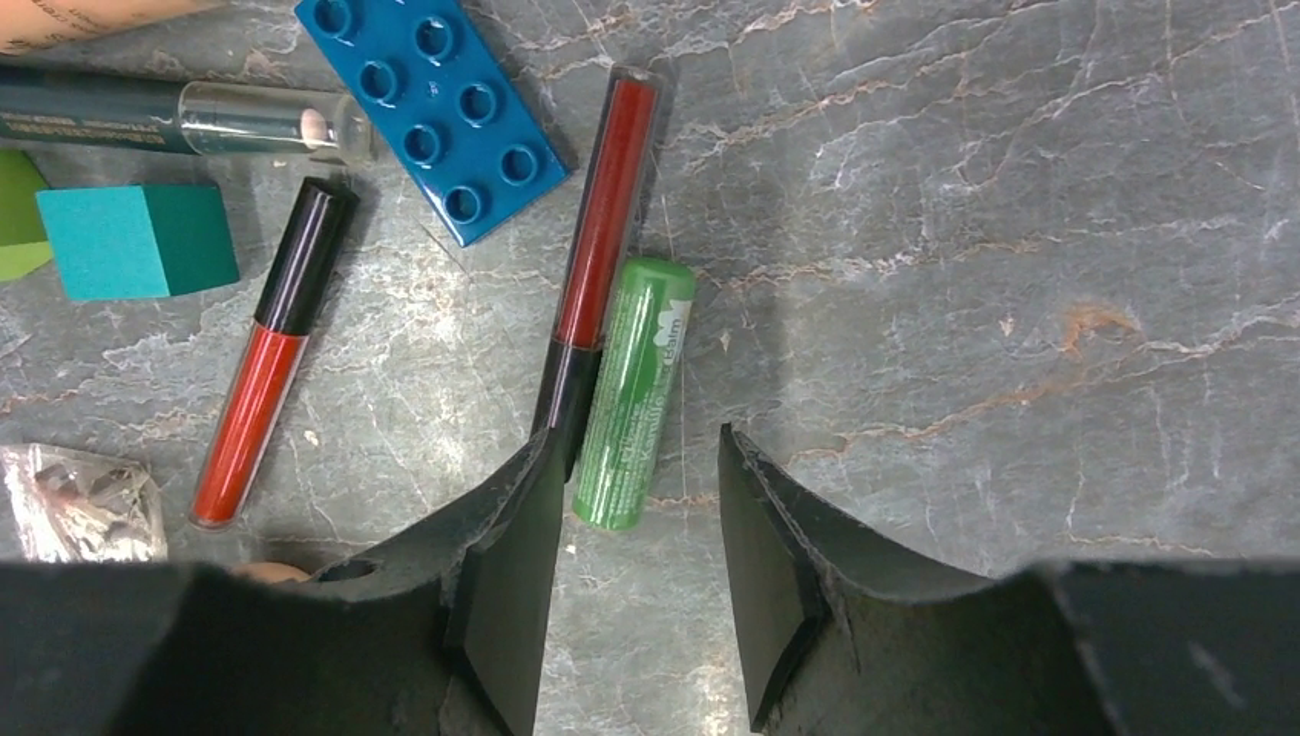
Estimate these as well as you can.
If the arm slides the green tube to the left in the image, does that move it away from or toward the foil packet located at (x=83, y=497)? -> toward
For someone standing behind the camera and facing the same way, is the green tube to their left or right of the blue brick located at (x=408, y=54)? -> right
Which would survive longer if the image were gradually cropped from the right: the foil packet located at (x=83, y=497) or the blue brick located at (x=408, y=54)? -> the foil packet
